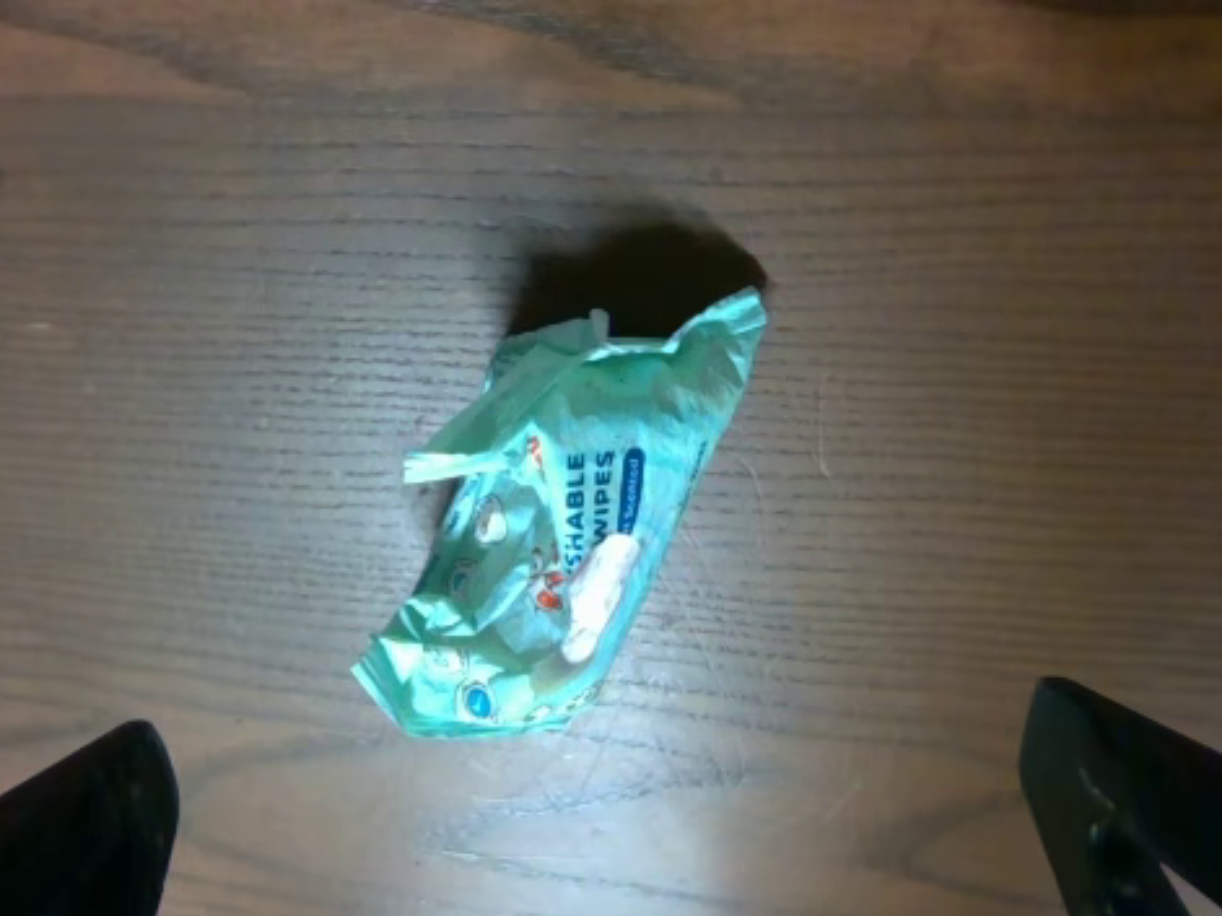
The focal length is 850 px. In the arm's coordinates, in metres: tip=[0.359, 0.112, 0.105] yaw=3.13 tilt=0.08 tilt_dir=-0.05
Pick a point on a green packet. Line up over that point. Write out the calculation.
Green packet: pixel (574, 450)
Going straight down, the gripper lands at: (605, 481)
Gap right in the image ≈ -0.006 m
Gap up in the image ≈ 0.007 m
Image right, in the arm's axes = (cos(yaw), sin(yaw)) = (cos(3.13), sin(3.13)) = (-1.000, 0.012)
Image up, in the arm's axes = (-sin(yaw), cos(yaw)) = (-0.012, -1.000)
Move = gap right · image right + gap up · image up = -0.006 · (-1.000, 0.012) + 0.007 · (-0.012, -1.000) = (0.006, -0.007) m
Target = tip + move = (0.359, 0.112) + (0.006, -0.007) = (0.365, 0.105) m
Length of the move = √(0.006² + (-0.007)²) = 0.009 m
Lined up to begin with (within 0.02 m)? 0.009 < 0.02, so yes
